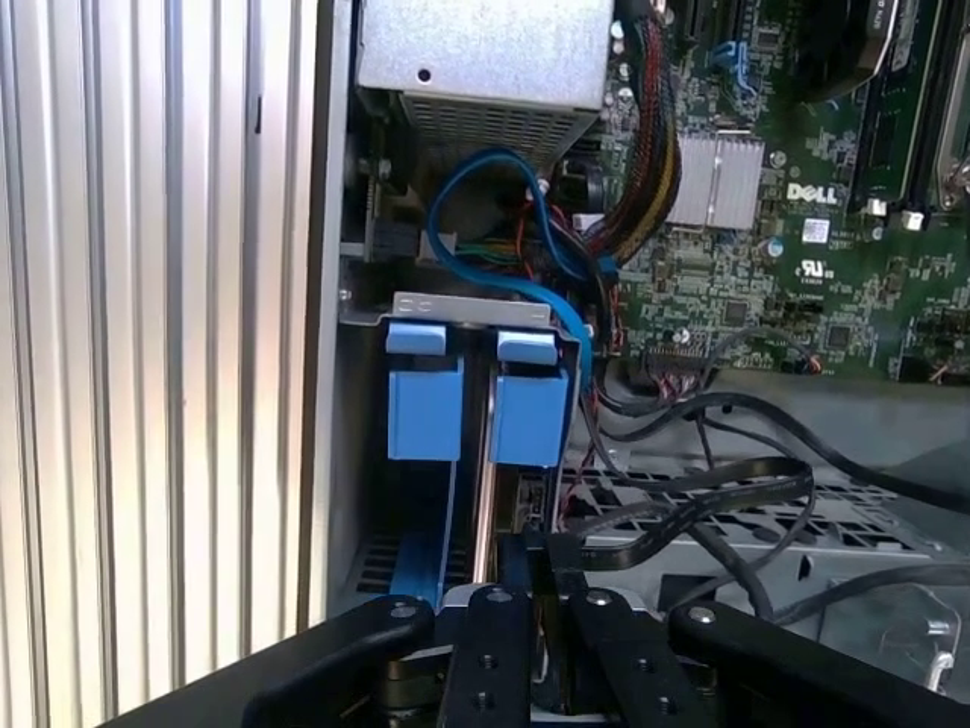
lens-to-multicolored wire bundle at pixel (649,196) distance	23 cm
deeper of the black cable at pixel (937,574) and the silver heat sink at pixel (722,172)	The silver heat sink
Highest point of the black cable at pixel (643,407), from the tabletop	4 cm
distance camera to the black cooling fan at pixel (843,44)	23 cm
